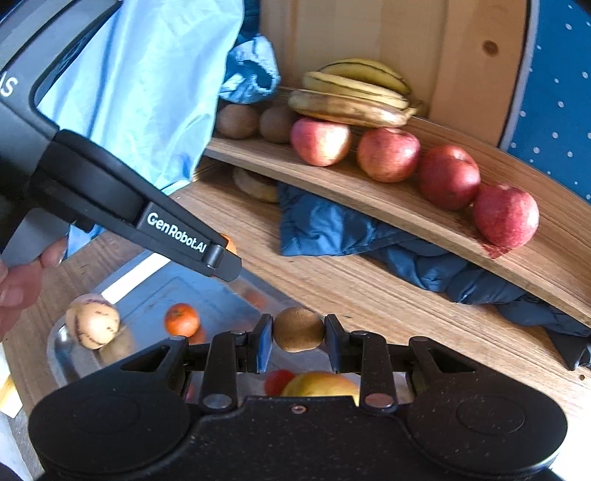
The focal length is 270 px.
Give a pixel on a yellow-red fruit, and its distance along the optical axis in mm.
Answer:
(321, 383), 142 mm

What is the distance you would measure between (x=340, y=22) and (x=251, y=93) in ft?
0.49

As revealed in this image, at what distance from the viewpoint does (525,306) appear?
21.2 cm

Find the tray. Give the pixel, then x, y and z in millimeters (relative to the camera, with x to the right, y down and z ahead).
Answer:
(155,285), at (-142, 30, 246)

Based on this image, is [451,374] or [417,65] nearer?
[451,374]

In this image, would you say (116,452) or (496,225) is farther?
(496,225)

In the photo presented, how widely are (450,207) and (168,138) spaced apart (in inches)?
13.17

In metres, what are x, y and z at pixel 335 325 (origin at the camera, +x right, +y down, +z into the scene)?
(0.016, 0.030, 0.116)

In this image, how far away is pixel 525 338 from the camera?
21.3cm

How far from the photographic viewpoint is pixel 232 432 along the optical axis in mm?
45

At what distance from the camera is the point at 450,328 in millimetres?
228

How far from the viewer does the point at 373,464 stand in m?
0.04

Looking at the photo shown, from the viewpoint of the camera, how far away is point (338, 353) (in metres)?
0.10

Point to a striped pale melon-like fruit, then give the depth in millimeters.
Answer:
(93, 320), 171 millimeters

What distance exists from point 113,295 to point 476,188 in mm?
365

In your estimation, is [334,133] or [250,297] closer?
[250,297]

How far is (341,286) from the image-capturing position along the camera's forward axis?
26.2cm

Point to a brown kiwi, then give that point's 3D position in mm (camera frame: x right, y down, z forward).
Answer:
(298, 329), at (0, 36, 128)

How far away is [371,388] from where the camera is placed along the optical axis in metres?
0.06

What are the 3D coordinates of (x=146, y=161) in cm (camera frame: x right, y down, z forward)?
(-20.3, -12.5, 31.4)

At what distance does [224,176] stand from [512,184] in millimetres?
392
